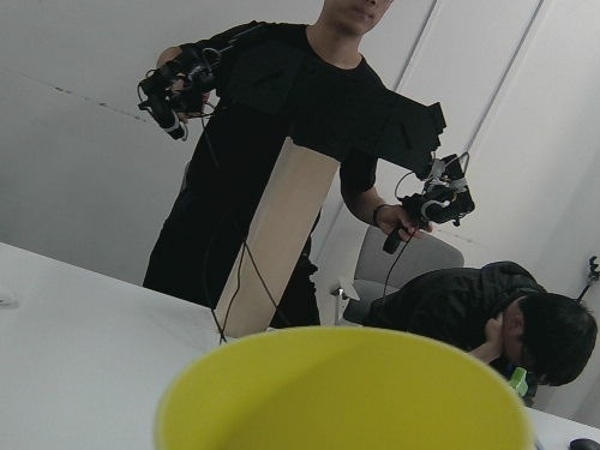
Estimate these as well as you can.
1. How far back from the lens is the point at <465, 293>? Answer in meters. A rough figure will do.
1.60 m
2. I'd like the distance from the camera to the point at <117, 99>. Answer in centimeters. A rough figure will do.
214 cm
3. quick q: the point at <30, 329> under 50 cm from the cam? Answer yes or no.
No
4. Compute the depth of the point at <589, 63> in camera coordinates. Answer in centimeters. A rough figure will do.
241 cm
